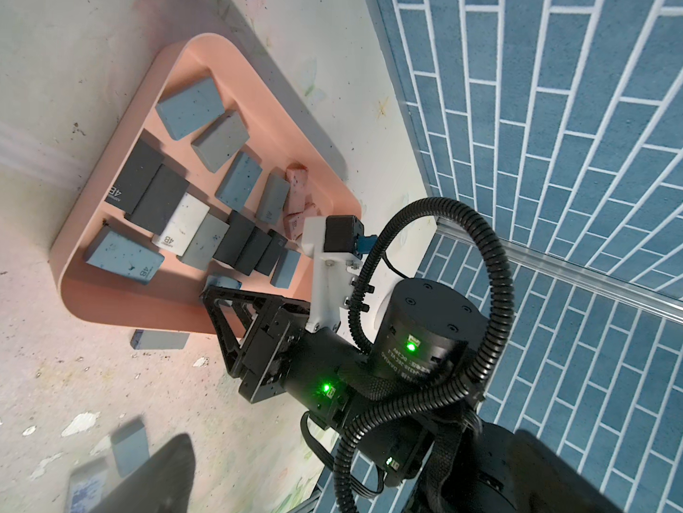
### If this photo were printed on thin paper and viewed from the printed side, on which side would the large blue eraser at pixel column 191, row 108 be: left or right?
left

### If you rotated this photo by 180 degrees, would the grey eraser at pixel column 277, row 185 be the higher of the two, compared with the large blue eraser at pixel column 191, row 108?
yes

